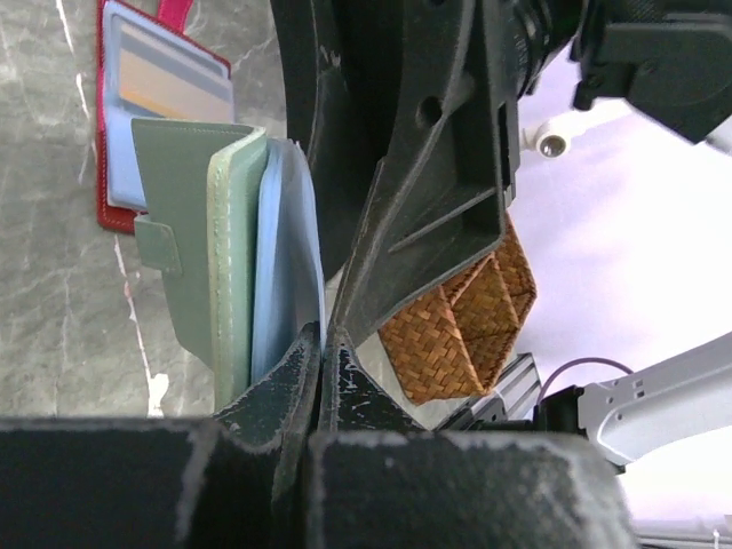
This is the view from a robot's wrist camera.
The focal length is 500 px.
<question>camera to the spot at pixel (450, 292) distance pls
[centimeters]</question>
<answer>46.8 centimetres</answer>
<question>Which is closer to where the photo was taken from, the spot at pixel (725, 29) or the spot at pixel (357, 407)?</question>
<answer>the spot at pixel (357, 407)</answer>
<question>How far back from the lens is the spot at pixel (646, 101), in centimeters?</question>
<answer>21.6 centimetres</answer>
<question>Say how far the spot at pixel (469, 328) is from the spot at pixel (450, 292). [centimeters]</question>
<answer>14.0 centimetres</answer>
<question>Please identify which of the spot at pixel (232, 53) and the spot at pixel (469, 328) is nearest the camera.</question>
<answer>the spot at pixel (232, 53)</answer>
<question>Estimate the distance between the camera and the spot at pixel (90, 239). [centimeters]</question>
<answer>26.5 centimetres</answer>
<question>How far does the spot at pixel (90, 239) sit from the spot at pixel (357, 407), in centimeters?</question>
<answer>23.8 centimetres</answer>
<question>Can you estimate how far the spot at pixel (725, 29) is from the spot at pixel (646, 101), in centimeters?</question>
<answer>3.9 centimetres</answer>
